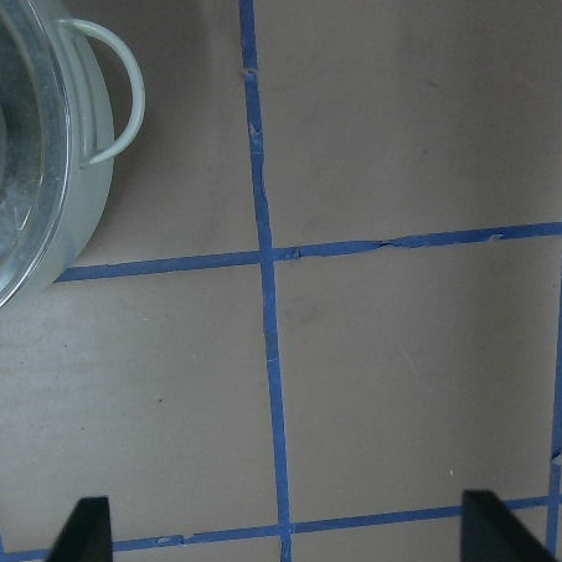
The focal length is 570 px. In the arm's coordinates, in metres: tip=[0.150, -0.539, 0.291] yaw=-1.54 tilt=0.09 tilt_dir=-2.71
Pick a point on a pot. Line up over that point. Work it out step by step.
Pot: at (82, 185)
Spot straight below the gripper: (243, 308)
Offset right in the image: about -0.090 m
Offset up in the image: about 0.092 m
Image right, in the arm's axes = (cos(yaw), sin(yaw)) = (cos(-1.54), sin(-1.54)) = (0.031, -1.000)
Image up, in the arm's axes = (-sin(yaw), cos(yaw)) = (1.000, 0.031)
Move = offset right * image right + offset up * image up = -0.090 * (0.031, -1.000) + 0.092 * (1.000, 0.031) = (0.089, 0.093) m
New position = tip + move = (0.150, -0.539) + (0.089, 0.093) = (0.239, -0.446) m
Distance to move = sqrt(0.089^2 + 0.093^2) = 0.129 m
Lined up before moving (within 0.02 m)? 0.129 >= 0.02, so no
